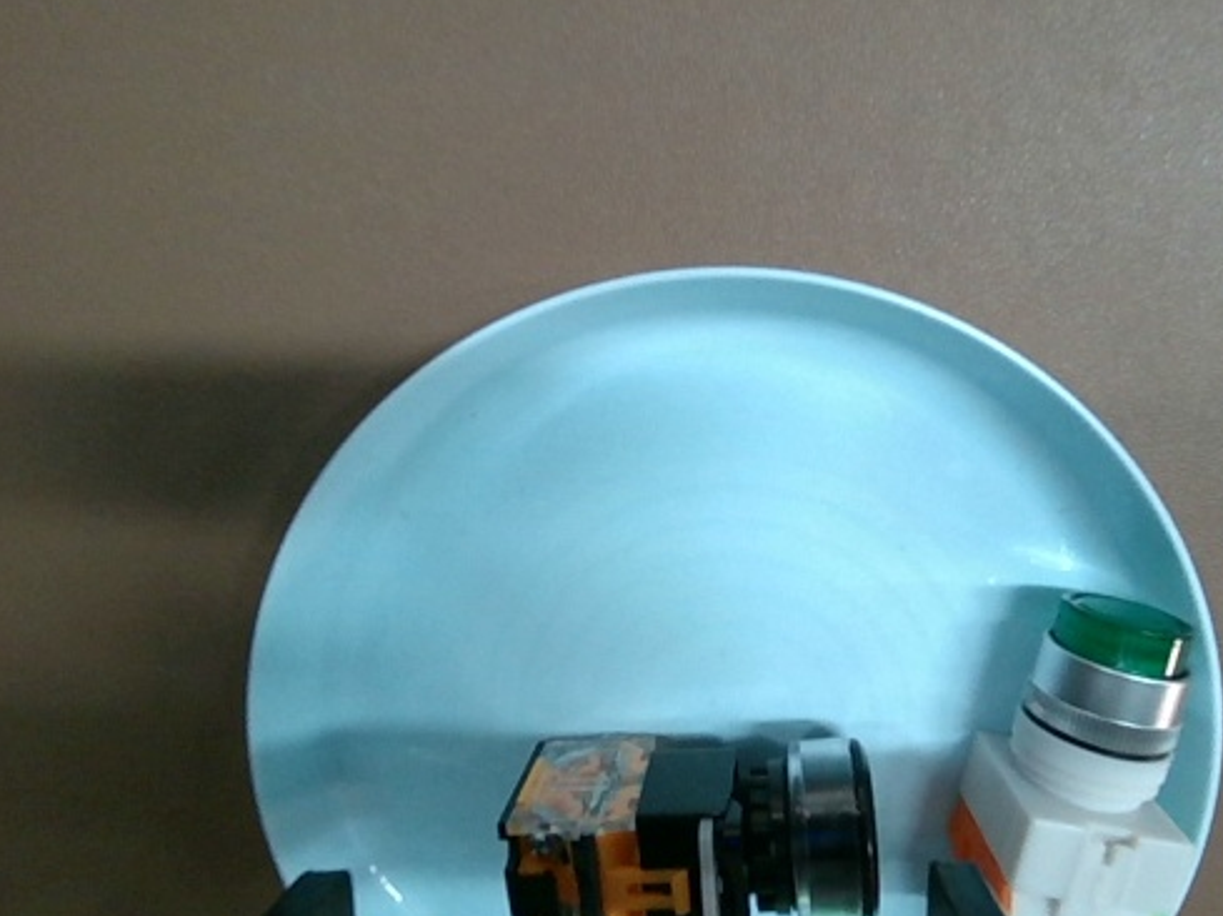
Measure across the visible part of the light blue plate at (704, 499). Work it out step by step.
Real size ≈ 18.3 cm
Opposite edges: (251, 690), (1219, 690)
Size in the image = 1219 - 251 = 968 px
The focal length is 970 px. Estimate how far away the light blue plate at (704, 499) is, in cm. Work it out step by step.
Distance = focal length · real size / size in the image = 970 · 18.3 / 968 = 18.3 cm
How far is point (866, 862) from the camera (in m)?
0.17
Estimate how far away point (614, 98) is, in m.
0.17
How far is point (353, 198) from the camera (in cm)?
17.9
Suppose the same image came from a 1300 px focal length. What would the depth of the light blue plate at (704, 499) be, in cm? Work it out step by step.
Distance = focal length · real size / size in the image = 1300 · 18.3 / 968 = 24.6 cm
